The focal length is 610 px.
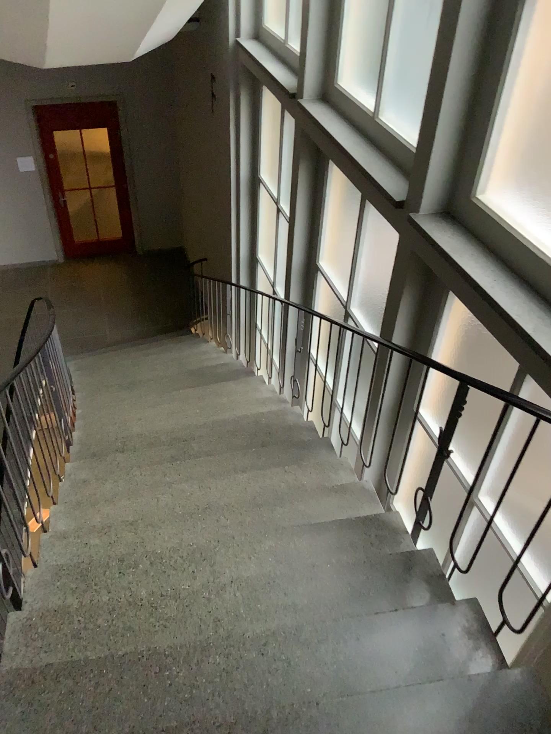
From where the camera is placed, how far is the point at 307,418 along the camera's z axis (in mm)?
4246

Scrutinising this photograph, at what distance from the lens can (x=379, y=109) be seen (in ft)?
11.1

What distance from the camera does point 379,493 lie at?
3.09m

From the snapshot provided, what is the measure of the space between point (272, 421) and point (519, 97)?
2615 mm

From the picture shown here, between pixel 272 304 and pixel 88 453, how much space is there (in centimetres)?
183

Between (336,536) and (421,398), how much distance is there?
0.95m

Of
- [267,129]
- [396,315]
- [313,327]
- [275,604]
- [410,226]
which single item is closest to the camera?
[275,604]

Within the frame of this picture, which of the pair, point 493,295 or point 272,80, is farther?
point 272,80

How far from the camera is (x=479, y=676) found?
1.78 m

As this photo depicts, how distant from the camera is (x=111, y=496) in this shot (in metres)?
3.24

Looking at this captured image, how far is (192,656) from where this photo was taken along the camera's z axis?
6.30 feet

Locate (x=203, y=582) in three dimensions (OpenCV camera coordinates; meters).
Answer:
(-0.27, 0.86, 2.35)

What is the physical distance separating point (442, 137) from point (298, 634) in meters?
2.03

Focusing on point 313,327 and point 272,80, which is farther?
point 272,80

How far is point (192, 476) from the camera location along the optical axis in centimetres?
342

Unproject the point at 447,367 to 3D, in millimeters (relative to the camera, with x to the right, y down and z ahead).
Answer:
(871, 39, 3068)

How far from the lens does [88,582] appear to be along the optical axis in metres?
2.39

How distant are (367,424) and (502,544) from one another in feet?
3.23

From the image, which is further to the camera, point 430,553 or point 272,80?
point 272,80

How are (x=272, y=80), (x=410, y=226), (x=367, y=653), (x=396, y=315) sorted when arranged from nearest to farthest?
1. (x=367, y=653)
2. (x=410, y=226)
3. (x=396, y=315)
4. (x=272, y=80)

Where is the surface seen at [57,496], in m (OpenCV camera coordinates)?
(-1.17, 0.74, 3.30)

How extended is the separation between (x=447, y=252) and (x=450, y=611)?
1393mm

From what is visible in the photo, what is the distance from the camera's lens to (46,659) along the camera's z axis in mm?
1952
